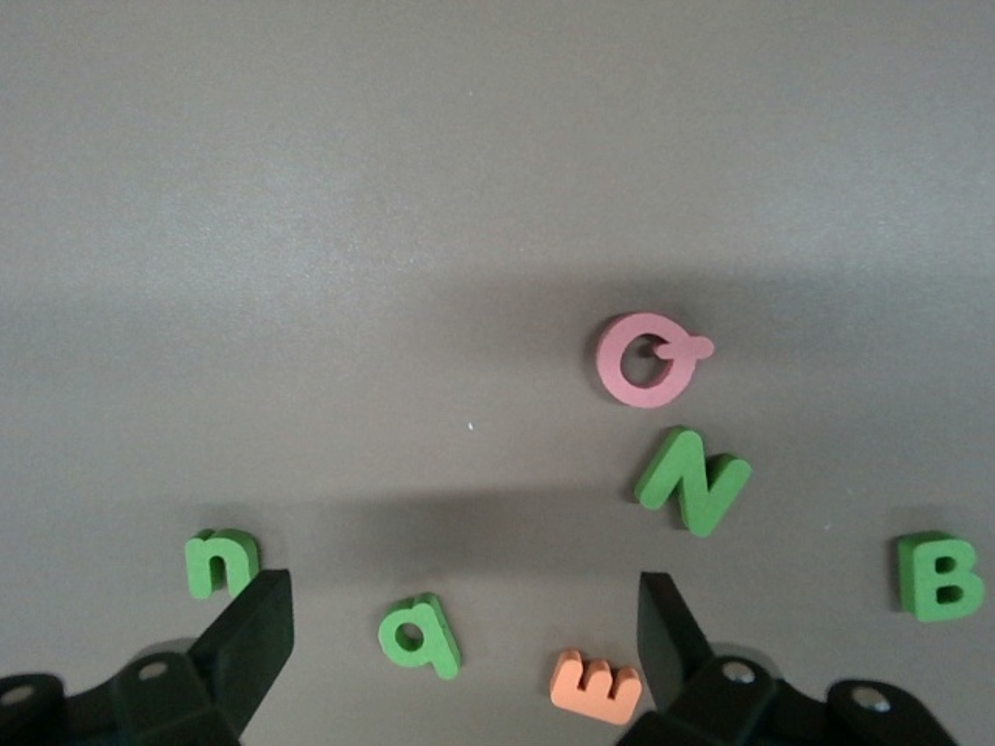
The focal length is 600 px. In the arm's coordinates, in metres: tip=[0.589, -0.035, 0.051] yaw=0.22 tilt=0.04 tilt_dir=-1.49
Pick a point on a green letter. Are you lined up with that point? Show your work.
Green letter: pixel (941, 589)
Where the gripper would land: (475, 528)
Gap right in the picture ≈ 0.174 m
Gap up in the picture ≈ -0.028 m
Picture right, in the arm's axes = (cos(yaw), sin(yaw)) = (cos(0.22), sin(0.22)) = (0.976, 0.218)
Picture up, in the arm's axes = (-sin(yaw), cos(yaw)) = (-0.218, 0.976)
Move = gap right × picture right + gap up × picture up = 0.174 × (0.976, 0.218) + (-0.028) × (-0.218, 0.976) = (0.176, 0.011) m
Target = tip + move = (0.589, -0.035) + (0.176, 0.011) = (0.765, -0.024) m
Distance to move = √(0.176² + 0.011²) = 0.176 m
Lined up (within 0.02 m)? 0.176 ≥ 0.02, so no
